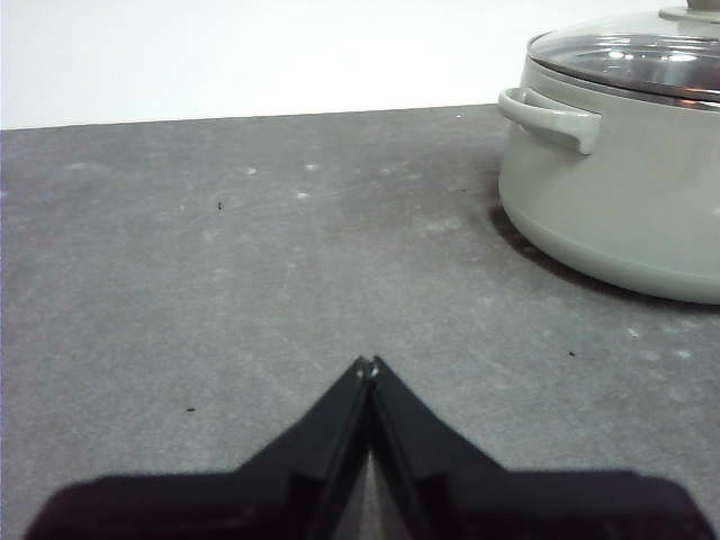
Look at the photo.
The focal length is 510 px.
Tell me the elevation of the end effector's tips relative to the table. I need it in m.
0.113 m
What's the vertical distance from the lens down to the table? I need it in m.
0.209 m
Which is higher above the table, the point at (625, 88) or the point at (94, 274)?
the point at (625, 88)
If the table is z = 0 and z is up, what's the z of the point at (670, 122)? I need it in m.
0.124 m
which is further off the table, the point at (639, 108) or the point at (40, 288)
the point at (639, 108)
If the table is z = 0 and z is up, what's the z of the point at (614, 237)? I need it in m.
0.050 m
